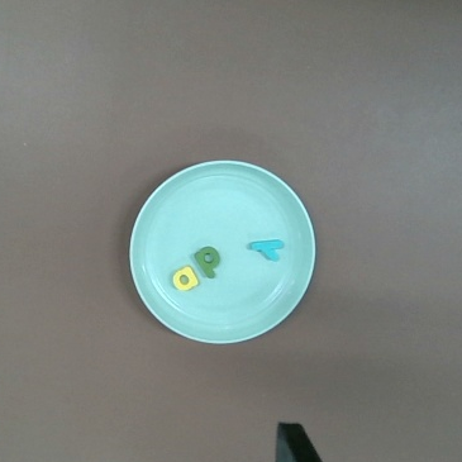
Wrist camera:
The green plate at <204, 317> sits 15.4 in from the gripper's fingertips.
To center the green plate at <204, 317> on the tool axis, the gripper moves 2.1 in to the right and 2.1 in down.
